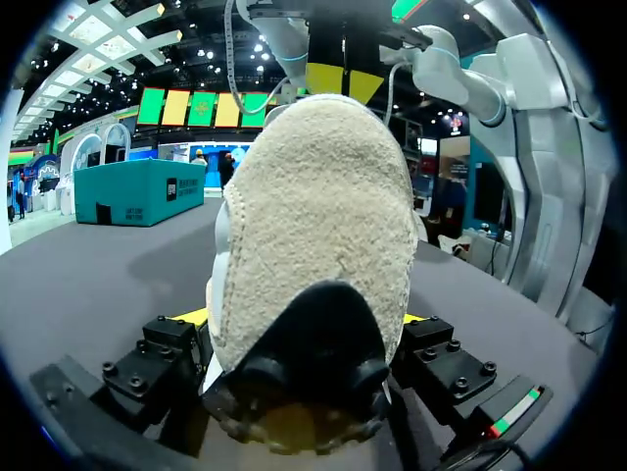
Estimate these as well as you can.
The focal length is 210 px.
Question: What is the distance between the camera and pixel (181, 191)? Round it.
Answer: 0.5 meters.

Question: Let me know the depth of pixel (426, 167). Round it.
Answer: 4.1 meters.

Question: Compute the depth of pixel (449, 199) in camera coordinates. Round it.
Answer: 3.5 meters.

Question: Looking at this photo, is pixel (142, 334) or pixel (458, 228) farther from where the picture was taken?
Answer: Pixel (458, 228).

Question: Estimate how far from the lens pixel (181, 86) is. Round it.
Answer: 3.8 meters.

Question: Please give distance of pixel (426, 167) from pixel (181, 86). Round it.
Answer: 6.7 meters.

